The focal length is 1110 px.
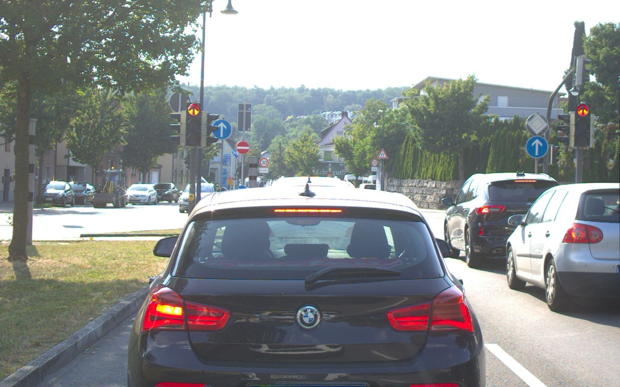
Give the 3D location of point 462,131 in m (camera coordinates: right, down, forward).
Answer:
(8.57, -3.21, 61.51)

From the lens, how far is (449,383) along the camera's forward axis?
485 cm

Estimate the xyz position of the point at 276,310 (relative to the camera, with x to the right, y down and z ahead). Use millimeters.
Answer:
(-137, 529, 4890)

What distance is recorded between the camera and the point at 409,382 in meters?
4.77

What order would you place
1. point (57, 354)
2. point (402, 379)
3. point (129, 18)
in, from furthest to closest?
point (129, 18) > point (57, 354) > point (402, 379)

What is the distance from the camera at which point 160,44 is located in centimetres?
1618

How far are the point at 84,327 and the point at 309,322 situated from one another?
5.67 metres

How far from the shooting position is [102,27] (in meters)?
16.8

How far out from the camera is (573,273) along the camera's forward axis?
12.2 metres

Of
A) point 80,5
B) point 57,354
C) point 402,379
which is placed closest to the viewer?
point 402,379

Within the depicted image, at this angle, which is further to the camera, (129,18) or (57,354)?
(129,18)

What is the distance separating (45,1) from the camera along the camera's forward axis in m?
14.9

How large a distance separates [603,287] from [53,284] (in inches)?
268

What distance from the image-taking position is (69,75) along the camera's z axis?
15601mm

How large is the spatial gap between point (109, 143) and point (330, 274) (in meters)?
73.1

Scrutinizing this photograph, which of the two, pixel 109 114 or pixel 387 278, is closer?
pixel 387 278

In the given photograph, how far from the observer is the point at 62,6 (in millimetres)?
14712

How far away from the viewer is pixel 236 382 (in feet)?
16.0

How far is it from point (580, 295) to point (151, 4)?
25.9ft

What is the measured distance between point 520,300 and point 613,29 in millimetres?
43929

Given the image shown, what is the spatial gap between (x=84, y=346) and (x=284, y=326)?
182 inches

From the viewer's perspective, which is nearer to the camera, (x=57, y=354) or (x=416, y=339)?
(x=416, y=339)

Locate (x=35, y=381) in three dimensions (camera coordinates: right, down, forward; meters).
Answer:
(-1.86, 1.30, 7.54)
